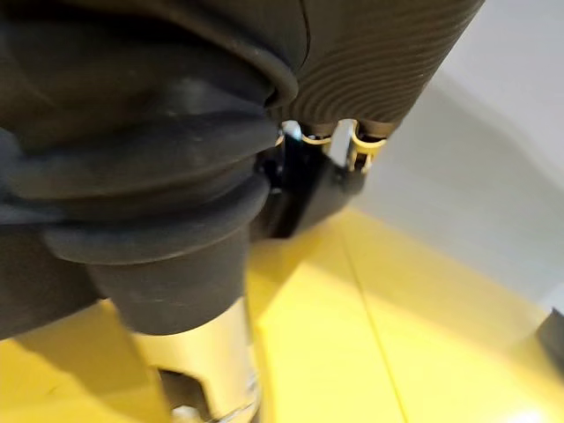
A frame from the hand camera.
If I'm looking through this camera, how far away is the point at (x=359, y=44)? I'd say 0.067 meters.
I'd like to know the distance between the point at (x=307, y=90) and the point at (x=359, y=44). Best guess: 0.019 meters.
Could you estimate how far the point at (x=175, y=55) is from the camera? That's 0.046 meters.
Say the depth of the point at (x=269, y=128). It's roughly 0.063 meters from the lens.
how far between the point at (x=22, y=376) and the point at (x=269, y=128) They're about 0.115 meters apart.
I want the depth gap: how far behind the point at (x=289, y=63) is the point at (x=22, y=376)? Around 0.022 meters deeper.
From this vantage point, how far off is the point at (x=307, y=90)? Around 0.082 meters.
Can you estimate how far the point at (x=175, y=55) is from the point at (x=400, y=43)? roughly 0.056 meters
